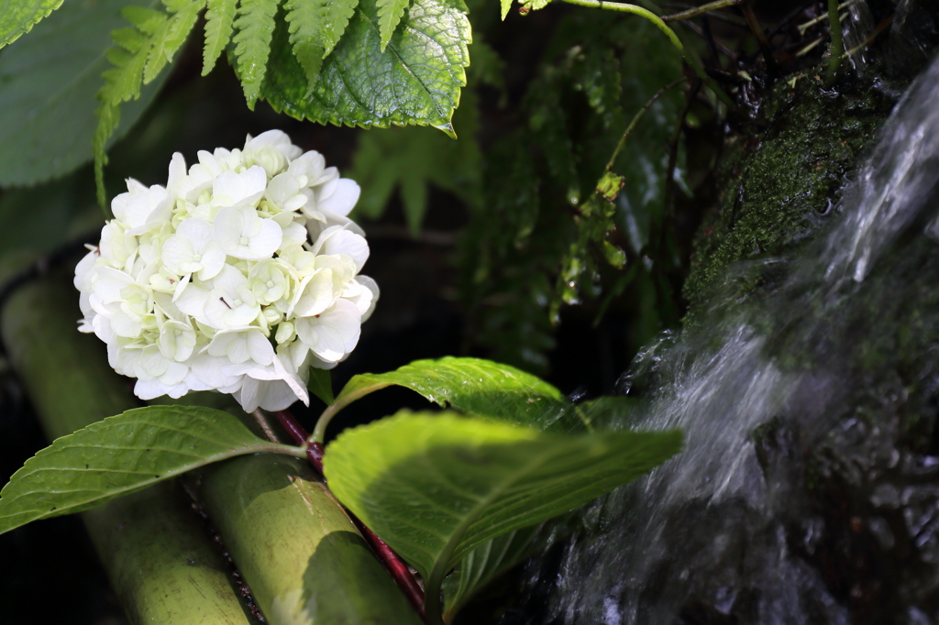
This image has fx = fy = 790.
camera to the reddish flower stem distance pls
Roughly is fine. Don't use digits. Thirty-nine centimetres.
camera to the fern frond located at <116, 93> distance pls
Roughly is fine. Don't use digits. Forty centimetres.
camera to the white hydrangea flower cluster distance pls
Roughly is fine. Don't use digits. Thirty-five centimetres.
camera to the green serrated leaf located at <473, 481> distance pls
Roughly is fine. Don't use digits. Twenty-eight centimetres.
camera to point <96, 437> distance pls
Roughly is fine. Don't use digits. Thirty-six centimetres.
